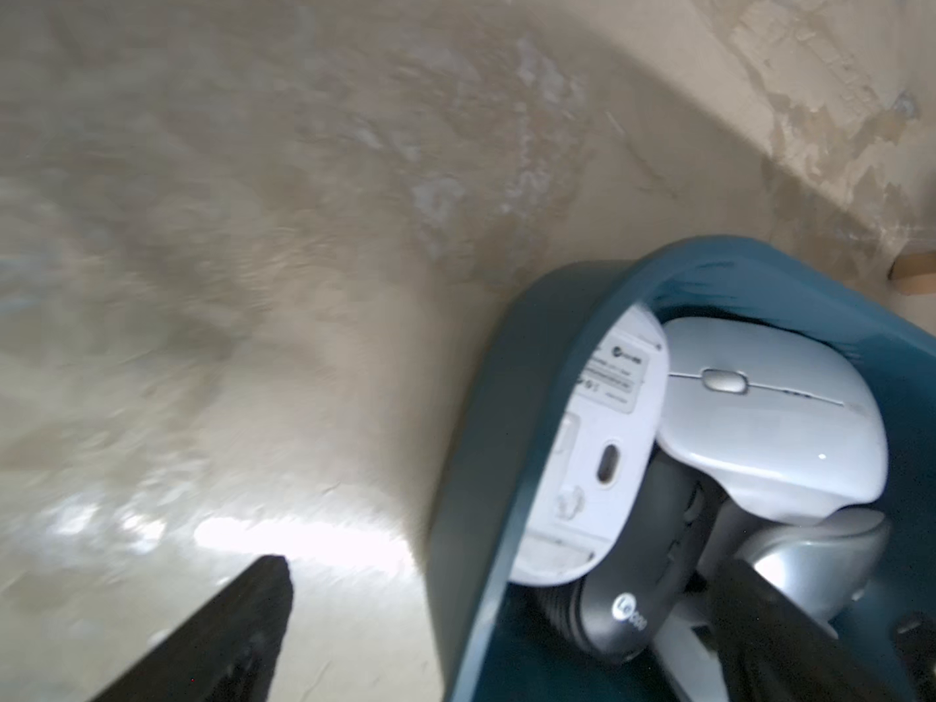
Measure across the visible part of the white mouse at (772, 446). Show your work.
Actual size ≈ 6.3 cm
Edges: (768, 518), (779, 330)
Size in pixels = √((779 − 768)² + (518 − 330)²) = 188 px
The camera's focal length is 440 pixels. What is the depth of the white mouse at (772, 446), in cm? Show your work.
Depth = focal length × actual size ÷ size in pixels = 440 × 6.3 ÷ 188 = 14.7 cm
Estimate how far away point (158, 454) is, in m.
0.119
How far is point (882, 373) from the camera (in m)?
0.173
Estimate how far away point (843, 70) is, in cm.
19.6
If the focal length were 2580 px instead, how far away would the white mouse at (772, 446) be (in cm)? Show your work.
Depth = focal length × actual size ÷ size in pixels = 2580 × 6.3 ÷ 188 = 86.5 cm
